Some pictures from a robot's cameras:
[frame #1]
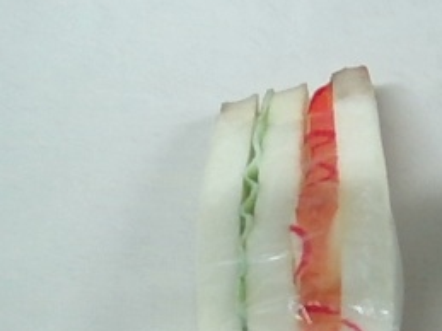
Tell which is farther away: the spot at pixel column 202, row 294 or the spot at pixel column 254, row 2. the spot at pixel column 254, row 2
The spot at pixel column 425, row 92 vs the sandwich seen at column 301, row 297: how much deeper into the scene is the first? 7.4 centimeters
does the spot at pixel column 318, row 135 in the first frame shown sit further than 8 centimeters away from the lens yes
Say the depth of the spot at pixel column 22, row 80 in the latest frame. 24.3 centimeters
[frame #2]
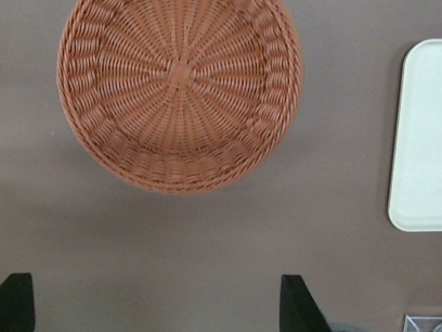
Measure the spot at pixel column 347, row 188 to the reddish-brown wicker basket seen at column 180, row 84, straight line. 27.6 centimeters
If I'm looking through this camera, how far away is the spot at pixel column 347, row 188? 60.6 centimeters
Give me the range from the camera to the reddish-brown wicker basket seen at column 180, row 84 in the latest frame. 53.6 centimeters
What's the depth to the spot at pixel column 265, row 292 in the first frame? 14.3 centimeters
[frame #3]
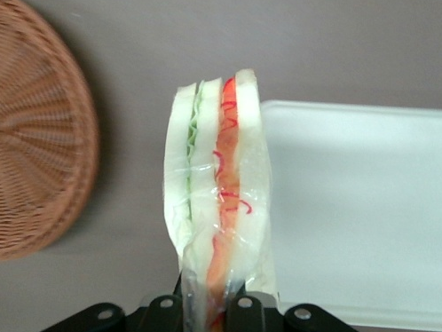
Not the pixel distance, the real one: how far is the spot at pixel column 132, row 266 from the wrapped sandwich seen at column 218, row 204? 33.8 centimeters
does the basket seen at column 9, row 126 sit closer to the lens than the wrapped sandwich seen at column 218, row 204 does no
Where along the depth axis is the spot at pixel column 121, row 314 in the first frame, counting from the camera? 24.5 centimeters
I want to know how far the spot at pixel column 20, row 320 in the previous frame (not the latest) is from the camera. 13.6 centimeters
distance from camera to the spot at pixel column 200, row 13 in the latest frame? 35.8 centimeters
